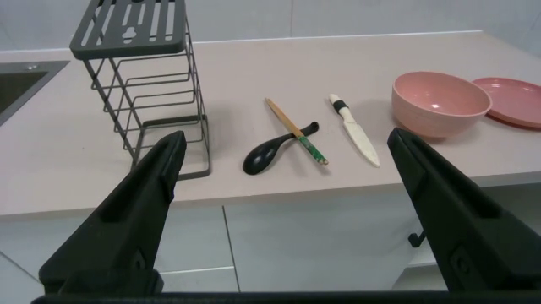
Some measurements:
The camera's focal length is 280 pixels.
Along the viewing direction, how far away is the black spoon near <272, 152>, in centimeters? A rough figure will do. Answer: Roughly 42 centimeters.
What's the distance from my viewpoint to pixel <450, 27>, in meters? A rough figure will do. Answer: Looks like 0.86 meters.
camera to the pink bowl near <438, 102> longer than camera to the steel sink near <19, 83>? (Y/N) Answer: N
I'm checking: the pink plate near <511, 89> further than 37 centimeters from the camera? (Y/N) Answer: Y
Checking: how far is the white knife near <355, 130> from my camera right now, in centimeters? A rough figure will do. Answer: 47 centimeters.
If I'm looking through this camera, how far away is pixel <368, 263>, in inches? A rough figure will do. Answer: Close to 23 inches.
